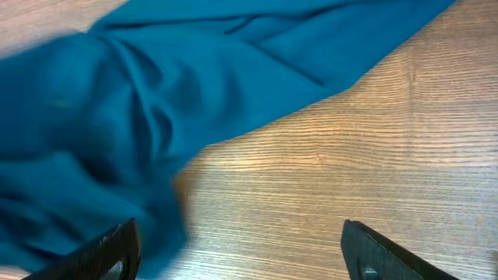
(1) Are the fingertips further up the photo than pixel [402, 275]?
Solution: yes
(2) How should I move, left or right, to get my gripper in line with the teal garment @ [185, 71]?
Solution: left
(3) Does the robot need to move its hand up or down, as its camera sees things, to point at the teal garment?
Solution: up
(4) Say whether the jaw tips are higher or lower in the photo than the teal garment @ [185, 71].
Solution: lower
